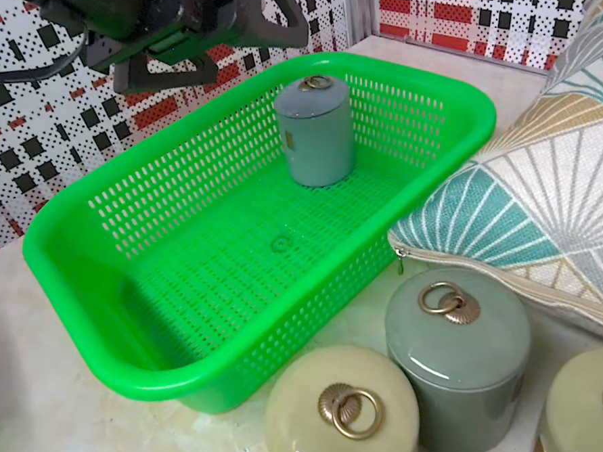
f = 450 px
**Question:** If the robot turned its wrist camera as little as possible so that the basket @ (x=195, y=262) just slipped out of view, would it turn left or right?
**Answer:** right

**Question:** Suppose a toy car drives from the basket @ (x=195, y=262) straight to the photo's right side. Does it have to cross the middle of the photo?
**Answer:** yes

